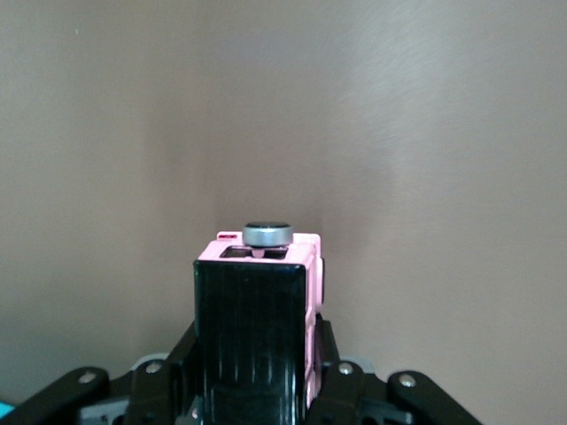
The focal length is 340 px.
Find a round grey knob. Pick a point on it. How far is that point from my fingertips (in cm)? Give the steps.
Where the fingertips would meet: at (263, 338), depth ≈ 16.4 cm
Round grey knob: at (259, 234), depth ≈ 13.4 cm
Forward = object depth − fingertip depth = 13.4 − 16.4 = -3.0 cm
Right of the fingertips ≈ 0.0 cm
Down from the fingertips ≈ -5.2 cm
Total distance = √(forward² + right² + down²) = √((-3.0)² + 0.0² + (-5.2)²) = 6.0 cm
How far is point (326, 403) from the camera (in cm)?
9.3
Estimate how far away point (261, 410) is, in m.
0.122
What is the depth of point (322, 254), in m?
0.184
